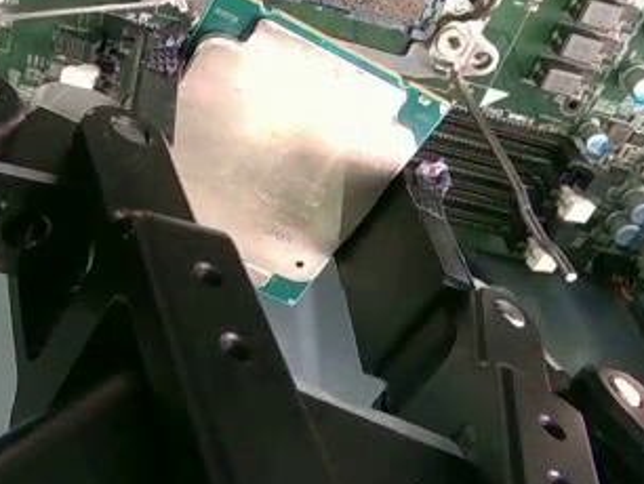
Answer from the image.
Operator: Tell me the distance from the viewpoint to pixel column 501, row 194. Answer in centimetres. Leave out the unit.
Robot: 26.3
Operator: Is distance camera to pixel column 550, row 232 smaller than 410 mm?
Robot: Yes
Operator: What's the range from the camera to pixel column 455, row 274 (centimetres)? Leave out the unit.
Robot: 13.0
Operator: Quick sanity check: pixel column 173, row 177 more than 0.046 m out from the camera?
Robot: Yes
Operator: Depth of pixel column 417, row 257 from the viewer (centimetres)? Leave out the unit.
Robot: 13.6
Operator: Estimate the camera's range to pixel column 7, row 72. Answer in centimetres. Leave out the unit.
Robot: 22.5
